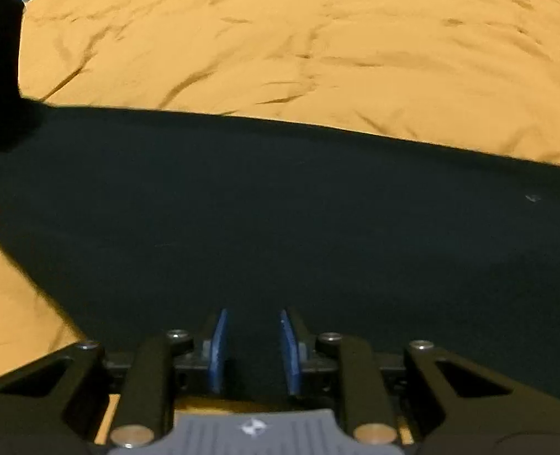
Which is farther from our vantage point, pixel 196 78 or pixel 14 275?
pixel 196 78

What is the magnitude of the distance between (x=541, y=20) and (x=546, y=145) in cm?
41.7

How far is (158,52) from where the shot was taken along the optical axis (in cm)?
51.2

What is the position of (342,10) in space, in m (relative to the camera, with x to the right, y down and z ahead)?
(0.099, -0.331, 0.566)

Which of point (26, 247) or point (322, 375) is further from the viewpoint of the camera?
point (26, 247)

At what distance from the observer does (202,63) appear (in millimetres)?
467

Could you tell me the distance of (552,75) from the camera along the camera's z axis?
395mm

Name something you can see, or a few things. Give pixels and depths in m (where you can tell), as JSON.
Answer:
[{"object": "mustard-yellow quilt", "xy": [343, 13], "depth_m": 0.557}, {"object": "black pants", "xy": [316, 234]}]

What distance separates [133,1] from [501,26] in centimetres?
68.4

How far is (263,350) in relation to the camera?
6.46 inches

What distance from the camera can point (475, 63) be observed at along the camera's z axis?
0.416m

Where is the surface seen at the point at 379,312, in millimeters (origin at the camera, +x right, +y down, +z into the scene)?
(43, 37, 173)

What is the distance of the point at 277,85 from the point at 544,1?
66.4cm

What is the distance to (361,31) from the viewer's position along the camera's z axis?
0.497 m

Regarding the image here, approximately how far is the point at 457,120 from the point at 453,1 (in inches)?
15.79

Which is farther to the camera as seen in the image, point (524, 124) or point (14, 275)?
point (524, 124)

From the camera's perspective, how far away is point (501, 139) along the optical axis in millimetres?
319

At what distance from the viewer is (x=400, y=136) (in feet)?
1.097
